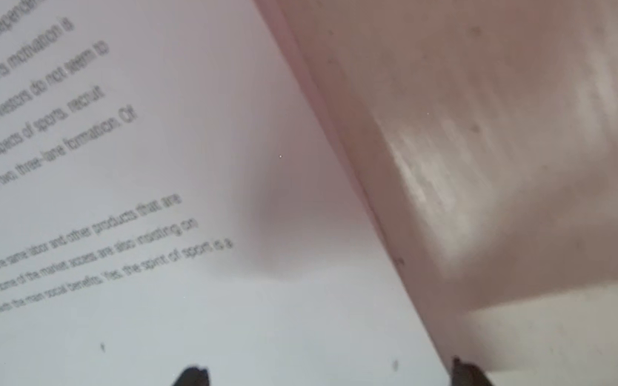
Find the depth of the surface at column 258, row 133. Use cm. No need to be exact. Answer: 9 centimetres.
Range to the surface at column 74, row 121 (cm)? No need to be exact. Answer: 10 centimetres.
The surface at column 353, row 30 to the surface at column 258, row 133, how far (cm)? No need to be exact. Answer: 3 centimetres.
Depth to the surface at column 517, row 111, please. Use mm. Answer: 79 millimetres.
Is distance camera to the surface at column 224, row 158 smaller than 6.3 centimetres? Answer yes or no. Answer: No.
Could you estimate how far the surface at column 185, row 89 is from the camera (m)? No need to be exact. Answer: 0.09 metres.
